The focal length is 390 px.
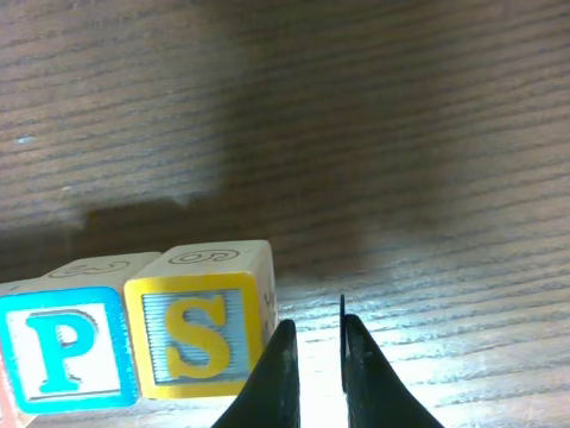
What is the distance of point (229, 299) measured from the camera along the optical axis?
8.6 cm

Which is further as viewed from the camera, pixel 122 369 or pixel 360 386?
pixel 122 369

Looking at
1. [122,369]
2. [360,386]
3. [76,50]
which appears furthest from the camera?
[76,50]

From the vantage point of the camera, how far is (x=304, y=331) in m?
0.12

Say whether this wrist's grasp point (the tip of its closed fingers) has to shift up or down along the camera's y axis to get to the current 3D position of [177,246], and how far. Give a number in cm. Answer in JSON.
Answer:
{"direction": "up", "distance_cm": 2.5}

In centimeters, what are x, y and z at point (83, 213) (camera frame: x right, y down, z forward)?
(-6.0, 0.0, 11.9)

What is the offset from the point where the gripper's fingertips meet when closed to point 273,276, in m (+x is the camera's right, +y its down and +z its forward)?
(-0.009, -0.016, 0.022)

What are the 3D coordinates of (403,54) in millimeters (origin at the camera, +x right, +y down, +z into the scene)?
(33, -44, 104)

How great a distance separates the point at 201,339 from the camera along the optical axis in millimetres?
87

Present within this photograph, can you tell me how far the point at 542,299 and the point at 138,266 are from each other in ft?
0.38

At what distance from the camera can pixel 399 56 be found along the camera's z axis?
104mm

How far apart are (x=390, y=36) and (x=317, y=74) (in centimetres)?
2.2

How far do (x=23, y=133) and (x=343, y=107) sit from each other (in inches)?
3.68

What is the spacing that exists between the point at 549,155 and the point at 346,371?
83mm

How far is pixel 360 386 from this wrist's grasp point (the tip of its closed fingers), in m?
0.03

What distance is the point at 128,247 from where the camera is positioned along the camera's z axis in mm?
119

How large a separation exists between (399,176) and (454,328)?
5.0 cm

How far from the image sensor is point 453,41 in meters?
0.10

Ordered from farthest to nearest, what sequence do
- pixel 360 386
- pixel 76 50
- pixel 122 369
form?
pixel 76 50 → pixel 122 369 → pixel 360 386

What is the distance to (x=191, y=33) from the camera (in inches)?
4.25

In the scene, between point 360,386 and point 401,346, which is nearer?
point 360,386

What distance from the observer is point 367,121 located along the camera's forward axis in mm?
107

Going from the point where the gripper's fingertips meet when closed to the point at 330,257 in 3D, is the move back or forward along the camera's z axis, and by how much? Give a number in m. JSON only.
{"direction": "forward", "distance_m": 0.020}

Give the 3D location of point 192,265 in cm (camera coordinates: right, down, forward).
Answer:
(-2.2, 1.2, 9.4)

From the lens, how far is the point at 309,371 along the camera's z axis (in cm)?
12.1
